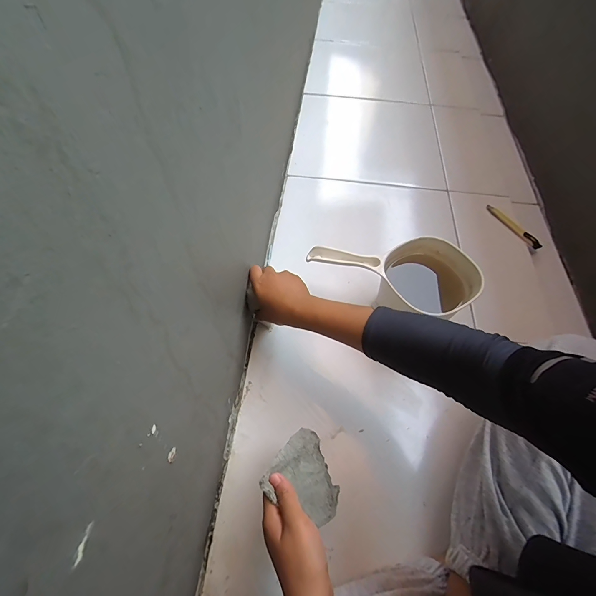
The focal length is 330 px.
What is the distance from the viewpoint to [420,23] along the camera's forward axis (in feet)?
4.284

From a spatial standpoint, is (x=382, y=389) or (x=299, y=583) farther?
(x=382, y=389)

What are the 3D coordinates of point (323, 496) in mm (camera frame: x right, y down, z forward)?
(29, 227, 371)

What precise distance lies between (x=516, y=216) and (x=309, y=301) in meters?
0.599

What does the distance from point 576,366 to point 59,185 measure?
1.108ft

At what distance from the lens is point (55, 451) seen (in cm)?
13.5

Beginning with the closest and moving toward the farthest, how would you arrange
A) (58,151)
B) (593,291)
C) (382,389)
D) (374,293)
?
(58,151)
(382,389)
(374,293)
(593,291)

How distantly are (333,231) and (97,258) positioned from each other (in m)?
0.773

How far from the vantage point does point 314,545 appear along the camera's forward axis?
29.2 centimetres

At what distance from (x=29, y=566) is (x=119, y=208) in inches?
6.18

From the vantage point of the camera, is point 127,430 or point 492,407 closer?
point 127,430

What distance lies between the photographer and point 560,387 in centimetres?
23.0

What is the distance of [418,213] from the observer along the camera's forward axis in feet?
2.604

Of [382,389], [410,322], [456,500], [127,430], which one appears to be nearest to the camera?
[127,430]

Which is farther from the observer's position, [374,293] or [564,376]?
[374,293]

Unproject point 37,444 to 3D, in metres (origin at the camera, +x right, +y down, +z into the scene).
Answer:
(-0.100, 0.056, 0.125)

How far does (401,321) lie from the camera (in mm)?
353

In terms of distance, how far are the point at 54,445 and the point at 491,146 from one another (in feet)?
3.743

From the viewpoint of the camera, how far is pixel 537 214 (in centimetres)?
77.2

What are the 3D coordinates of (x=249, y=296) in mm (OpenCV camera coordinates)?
(-75, -2, 506)

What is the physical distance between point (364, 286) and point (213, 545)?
455mm

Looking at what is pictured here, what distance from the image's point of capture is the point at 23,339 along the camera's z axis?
0.116 metres

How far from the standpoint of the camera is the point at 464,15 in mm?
1372
